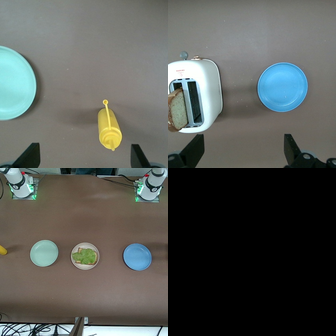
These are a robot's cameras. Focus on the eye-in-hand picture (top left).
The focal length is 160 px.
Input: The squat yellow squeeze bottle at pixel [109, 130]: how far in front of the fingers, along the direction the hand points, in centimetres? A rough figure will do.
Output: 15 cm
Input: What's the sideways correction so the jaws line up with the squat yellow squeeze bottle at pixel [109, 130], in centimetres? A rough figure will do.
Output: right by 4 cm
